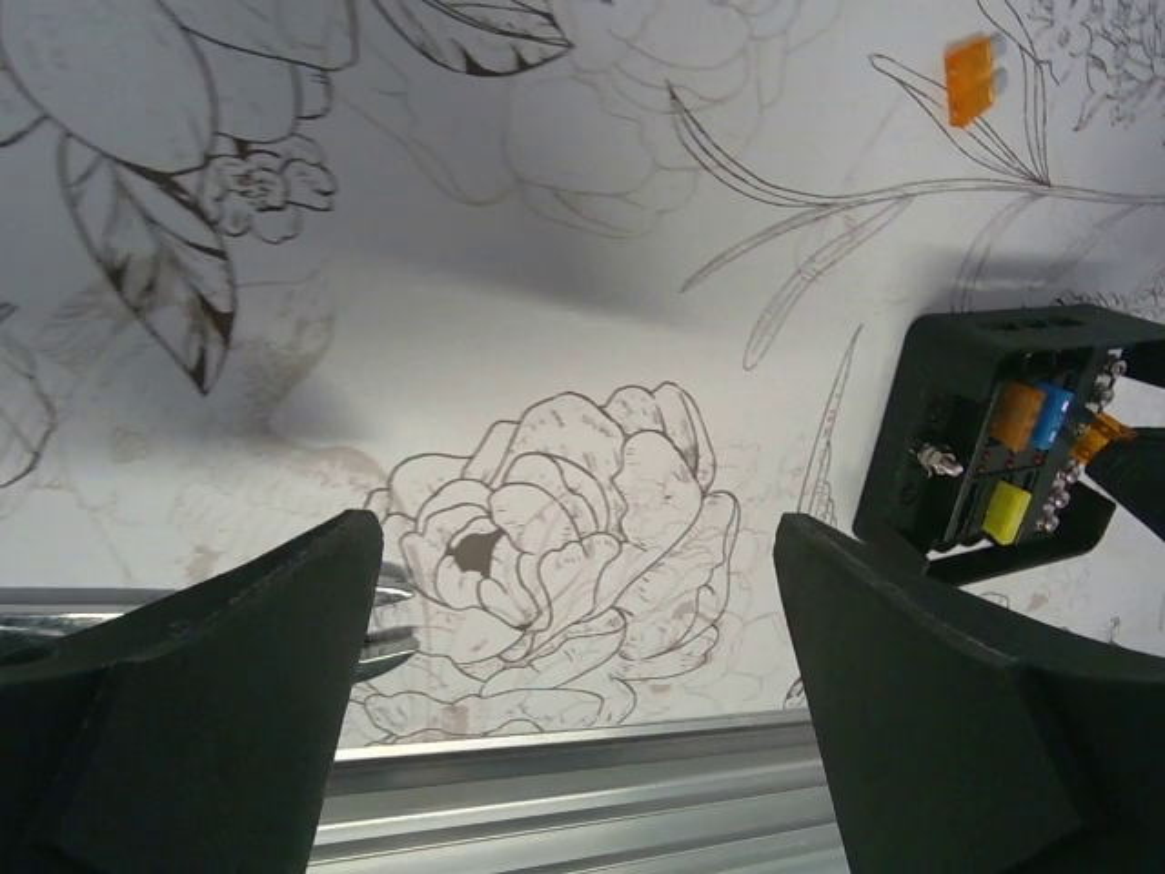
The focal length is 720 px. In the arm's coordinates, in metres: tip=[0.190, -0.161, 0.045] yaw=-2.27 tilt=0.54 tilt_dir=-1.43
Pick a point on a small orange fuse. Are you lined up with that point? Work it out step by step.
Small orange fuse: pixel (969, 59)
Going straight down, the gripper lands at: (498, 439)
Gap right in the picture: about 0.130 m
Gap up in the picture: about 0.087 m
Picture right, in the arm's axes = (cos(yaw), sin(yaw)) = (cos(-2.27), sin(-2.27)) = (-0.644, -0.765)
Picture up, in the arm's axes = (-sin(yaw), cos(yaw)) = (0.765, -0.644)
Move = gap right * picture right + gap up * picture up = 0.130 * (-0.644, -0.765) + 0.087 * (0.765, -0.644) = (-0.017, -0.155) m
Target = tip + move = (0.190, -0.161) + (-0.017, -0.155) = (0.173, -0.316) m
Length of the move = sqrt((-0.017)^2 + (-0.155)^2) = 0.156 m
Lined up (within 0.02 m)? 0.156 >= 0.02, so no
